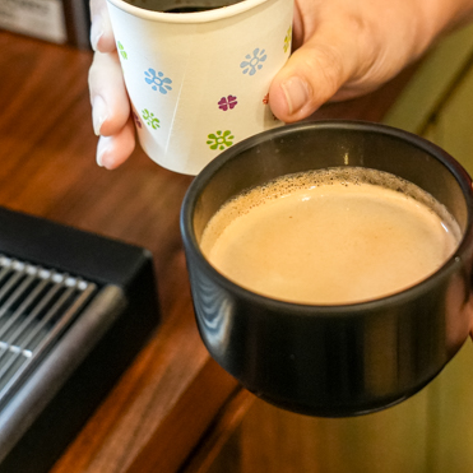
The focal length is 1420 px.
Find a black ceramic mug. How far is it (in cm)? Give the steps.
Location: (339, 333)
Edge pixels: (225, 366), (469, 182)
Apparent span = √((469 − 225)² + (366 − 182)²) = 306 px
True span ≈ 9.6 cm
Depth = focal length × true span ÷ apparent span = 1420 × 9.6 ÷ 306 = 44.5 cm
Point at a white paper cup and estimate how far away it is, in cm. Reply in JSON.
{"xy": [202, 46], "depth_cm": 47.8}
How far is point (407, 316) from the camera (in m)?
0.428
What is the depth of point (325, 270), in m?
0.486
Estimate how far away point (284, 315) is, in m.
0.423
